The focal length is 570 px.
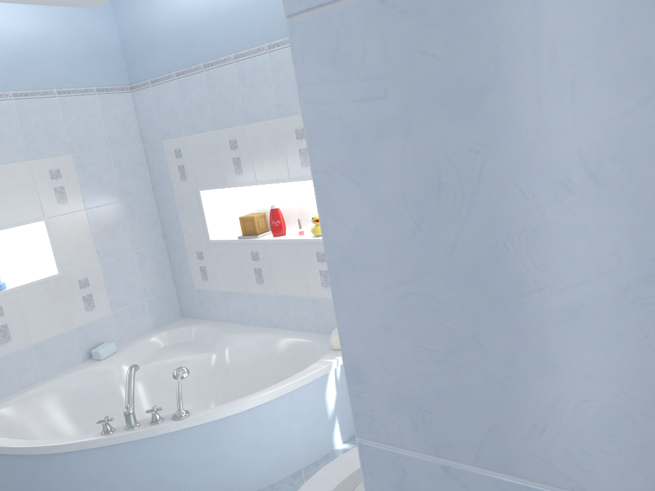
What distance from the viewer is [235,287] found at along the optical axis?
3.57 metres

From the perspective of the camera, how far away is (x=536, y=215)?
1.09ft

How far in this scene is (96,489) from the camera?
249cm

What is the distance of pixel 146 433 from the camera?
2451mm

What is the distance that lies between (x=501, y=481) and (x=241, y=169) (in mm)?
2996

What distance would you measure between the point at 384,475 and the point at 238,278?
312 centimetres

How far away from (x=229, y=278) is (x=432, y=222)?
10.8ft

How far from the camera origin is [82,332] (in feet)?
11.2

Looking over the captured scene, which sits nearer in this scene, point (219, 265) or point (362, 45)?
point (362, 45)

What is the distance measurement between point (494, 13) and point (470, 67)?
0.03m

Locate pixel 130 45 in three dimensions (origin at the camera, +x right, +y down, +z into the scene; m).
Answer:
(-1.24, -1.26, 3.57)

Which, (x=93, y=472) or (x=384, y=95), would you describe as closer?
(x=384, y=95)

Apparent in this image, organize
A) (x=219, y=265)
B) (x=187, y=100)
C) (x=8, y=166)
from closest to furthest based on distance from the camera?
(x=8, y=166) → (x=187, y=100) → (x=219, y=265)

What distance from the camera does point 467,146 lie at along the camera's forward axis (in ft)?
1.14

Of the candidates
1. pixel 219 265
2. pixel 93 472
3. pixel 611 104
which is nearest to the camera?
pixel 611 104

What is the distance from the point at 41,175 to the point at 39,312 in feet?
2.55

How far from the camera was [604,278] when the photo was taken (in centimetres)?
32

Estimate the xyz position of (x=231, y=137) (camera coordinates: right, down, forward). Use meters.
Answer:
(-0.55, -0.62, 3.24)

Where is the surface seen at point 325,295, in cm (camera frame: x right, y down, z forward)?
(-1, 28, 313)

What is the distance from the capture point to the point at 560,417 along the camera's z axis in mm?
358

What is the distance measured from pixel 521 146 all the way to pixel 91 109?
11.8 ft

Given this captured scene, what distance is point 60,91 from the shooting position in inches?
130

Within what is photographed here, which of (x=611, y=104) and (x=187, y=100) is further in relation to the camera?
(x=187, y=100)
